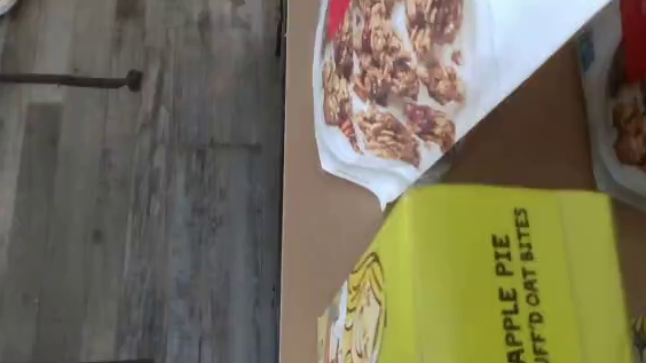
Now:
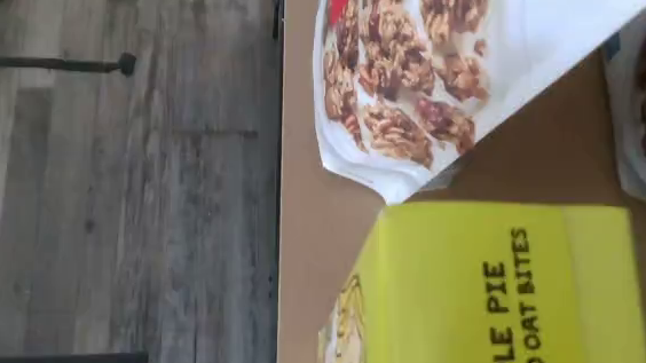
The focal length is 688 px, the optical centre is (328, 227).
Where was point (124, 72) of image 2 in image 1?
[131, 88]
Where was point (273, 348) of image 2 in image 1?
[275, 356]
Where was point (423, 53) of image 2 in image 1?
[408, 62]
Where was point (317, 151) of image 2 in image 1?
[317, 154]
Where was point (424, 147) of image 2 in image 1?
[412, 147]
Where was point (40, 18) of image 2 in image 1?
[50, 36]
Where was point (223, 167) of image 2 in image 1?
[228, 180]
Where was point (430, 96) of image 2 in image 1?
[415, 101]
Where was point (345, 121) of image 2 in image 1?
[341, 126]
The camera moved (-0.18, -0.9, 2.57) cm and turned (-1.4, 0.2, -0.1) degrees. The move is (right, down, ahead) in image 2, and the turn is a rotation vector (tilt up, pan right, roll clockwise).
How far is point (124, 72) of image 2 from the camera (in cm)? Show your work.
In image 1: (131, 88)
Lens distortion: small
Corrected for the turn = (131, 88) rotated by (1.4, -0.2, 0.1) degrees = (128, 70)
Parallax in x = 128 − 124 = 4 px, too small to triangulate
Estimated depth ≈ 109.4 cm
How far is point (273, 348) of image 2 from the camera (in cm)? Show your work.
In image 1: (275, 356)
Lens distortion: small
Corrected for the turn = (275, 356) rotated by (1.4, -0.2, 0.1) degrees = (273, 339)
Parallax in y = 339 − 348 = -9 px, too small to triangulate
Estimated depth ≈ 98.2 cm
